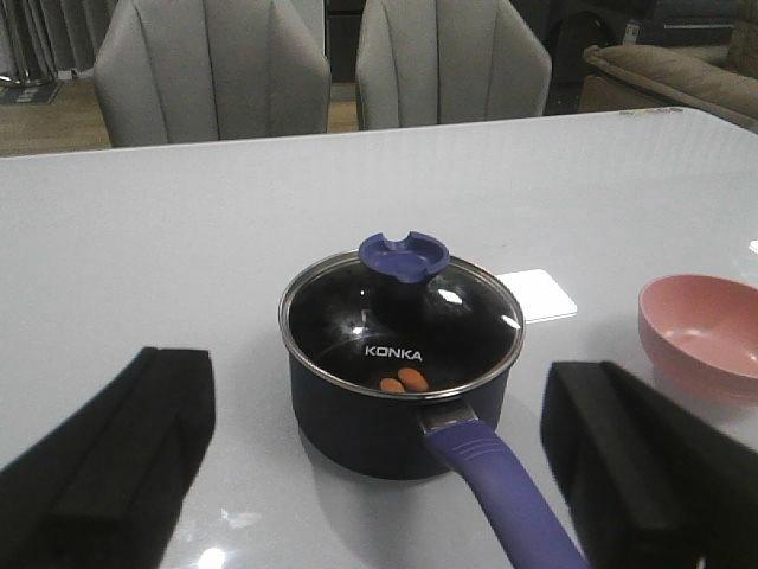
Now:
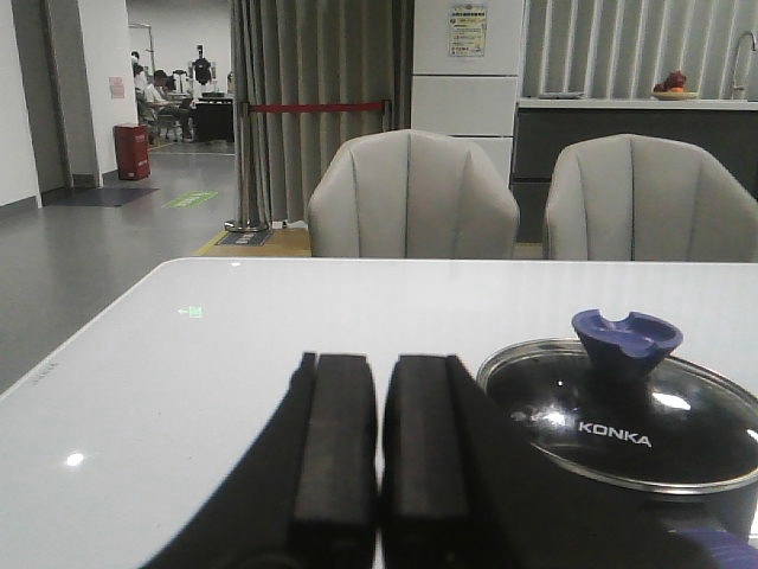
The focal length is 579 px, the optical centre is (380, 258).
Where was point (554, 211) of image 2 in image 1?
[365, 67]
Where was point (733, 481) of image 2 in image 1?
[487, 377]
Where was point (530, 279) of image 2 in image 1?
[340, 155]
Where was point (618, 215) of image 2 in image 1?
[426, 66]
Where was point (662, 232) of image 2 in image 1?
[465, 81]
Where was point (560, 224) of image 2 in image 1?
[371, 80]
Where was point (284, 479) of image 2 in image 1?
on the gripper
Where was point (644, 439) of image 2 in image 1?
[417, 354]
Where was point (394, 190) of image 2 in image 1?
[194, 49]
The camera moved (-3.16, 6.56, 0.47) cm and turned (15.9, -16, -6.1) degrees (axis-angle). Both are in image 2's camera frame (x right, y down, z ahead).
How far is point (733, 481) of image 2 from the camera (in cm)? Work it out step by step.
Same point in image 1: (487, 377)
Lens distortion: small
Without the rotation = (487, 377) rotated by (-15.9, 16, 6.1) degrees = (666, 607)
Disparity in y = 607 - 481 = 126 px
Pixels from centre = 607 - 258 = 349 px
Depth = (focal length × move down - pixels from centre × move ahead) / disparity = (579 × 6.56 - 349 × 0.47) / 126 = (3798.24 - 164.03) / 126 = 3634.21 / 126 = 28.8 cm
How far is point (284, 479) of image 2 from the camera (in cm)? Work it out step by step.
Same point in image 1: it moves with the camera, so can't triangulate
Depth ≈ 7.6 cm
